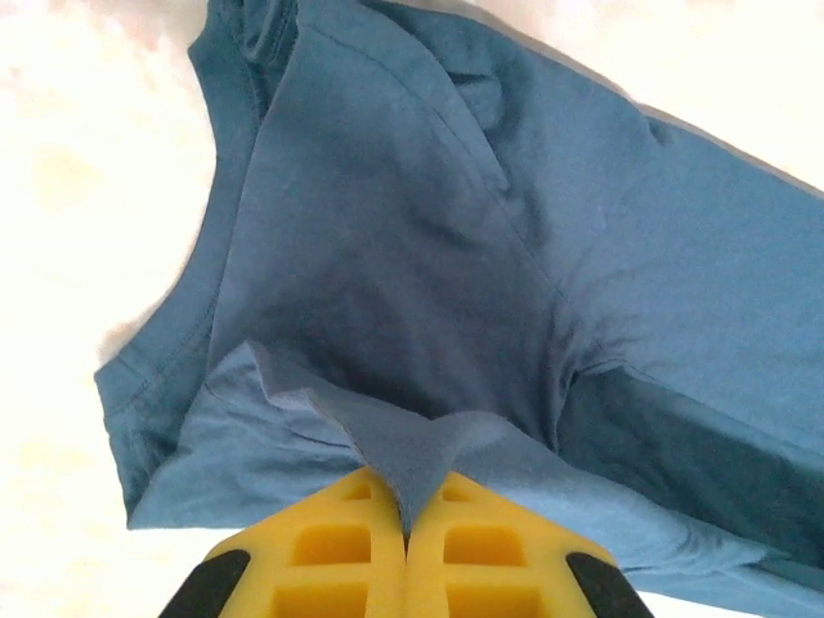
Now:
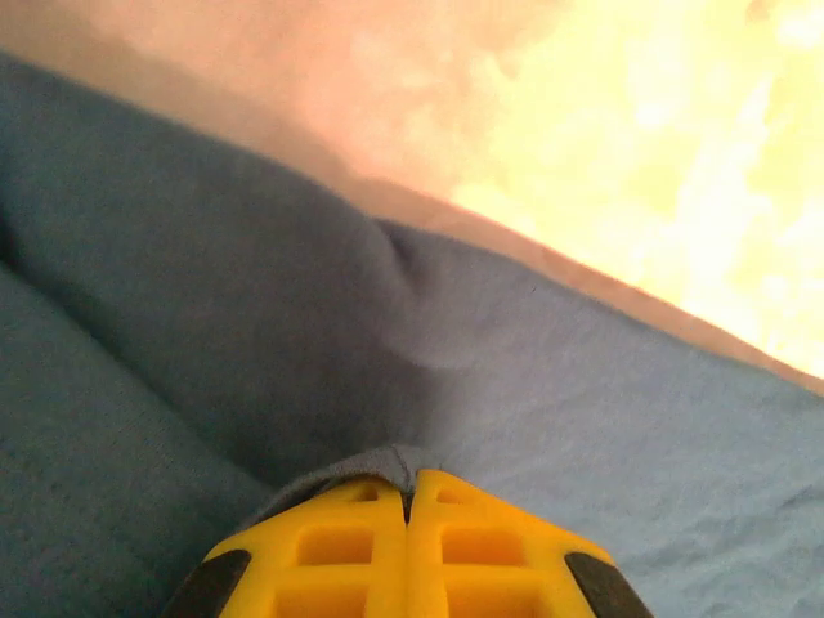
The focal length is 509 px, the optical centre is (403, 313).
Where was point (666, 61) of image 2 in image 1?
[795, 34]
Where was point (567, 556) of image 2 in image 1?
on the gripper
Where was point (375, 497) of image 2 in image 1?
on the gripper
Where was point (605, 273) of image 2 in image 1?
[762, 153]
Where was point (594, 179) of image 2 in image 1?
[753, 99]
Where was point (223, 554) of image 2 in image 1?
on the gripper
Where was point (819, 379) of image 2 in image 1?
out of view
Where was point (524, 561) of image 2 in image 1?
on the gripper
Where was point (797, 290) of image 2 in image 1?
out of view
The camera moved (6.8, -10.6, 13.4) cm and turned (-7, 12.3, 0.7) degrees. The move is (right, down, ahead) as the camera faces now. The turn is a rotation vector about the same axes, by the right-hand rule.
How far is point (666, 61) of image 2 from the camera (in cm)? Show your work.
Same point in image 1: (795, 34)
Lens distortion: small
With the camera's turn undone = (795, 34) rotated by (7, -12.3, -0.7) degrees = (661, -13)
Disparity in y = -13 - 61 = -74 px
Pixels from centre = -13 - 313 = -326 px
Depth = (focal length * move down - pixels from centre * move ahead) / disparity = (509 * (-10.6) - (-326) * 13.4) / (-74) = (-5395.4 - (-4368.4)) / (-74) = -1027 / (-74) = 13.9 cm
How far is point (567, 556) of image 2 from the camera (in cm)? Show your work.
Same point in image 1: it moves with the camera, so can't triangulate
Estimated depth ≈ 6.3 cm
